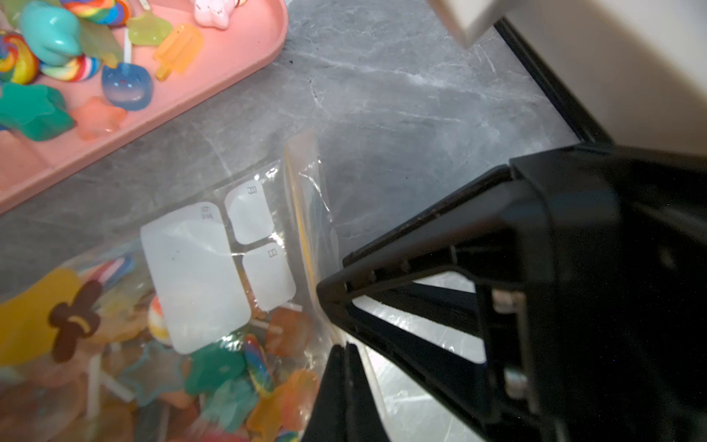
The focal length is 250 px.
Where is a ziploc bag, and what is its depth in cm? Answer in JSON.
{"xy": [170, 338], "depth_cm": 8.8}
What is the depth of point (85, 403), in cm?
7.8
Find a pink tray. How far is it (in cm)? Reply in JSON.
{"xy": [239, 49], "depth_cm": 14.8}
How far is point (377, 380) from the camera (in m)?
0.135
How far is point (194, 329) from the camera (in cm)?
9.1
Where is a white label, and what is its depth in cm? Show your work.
Position in the image: (266, 266)
Edge pixels: (259, 247), (280, 304)
Size in the image = √((280 − 259)² + (304 − 247)²) = 61 px
Physical size ≈ 2.6 cm
Depth = focal length × physical size ÷ size in the image = 250 × 2.6 ÷ 61 = 10.7 cm
